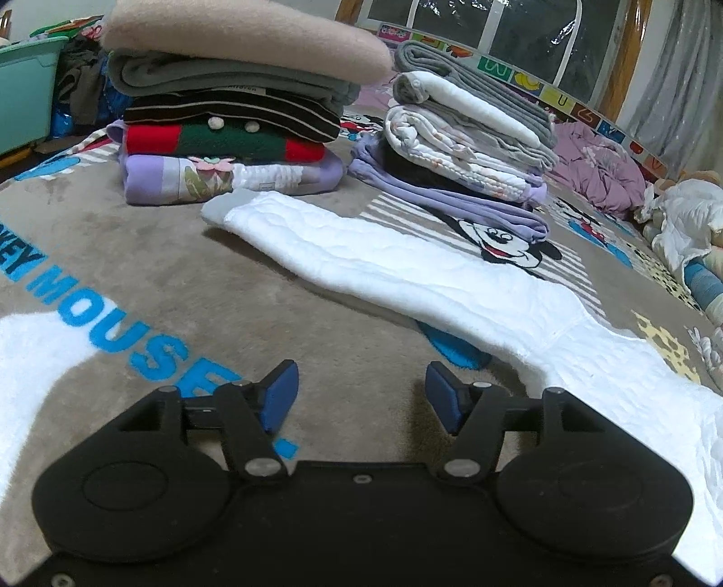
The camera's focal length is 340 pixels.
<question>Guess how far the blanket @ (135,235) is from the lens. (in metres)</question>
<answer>About 0.20 metres.</answer>
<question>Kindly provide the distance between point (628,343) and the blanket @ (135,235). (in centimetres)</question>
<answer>About 43 centimetres.</answer>
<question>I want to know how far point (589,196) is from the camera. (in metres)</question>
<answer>About 1.07 metres.</answer>
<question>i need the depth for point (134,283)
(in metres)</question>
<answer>About 0.16 metres.</answer>
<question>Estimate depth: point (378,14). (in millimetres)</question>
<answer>About 1279 millimetres.</answer>
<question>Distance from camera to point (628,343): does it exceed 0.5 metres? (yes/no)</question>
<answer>No.</answer>
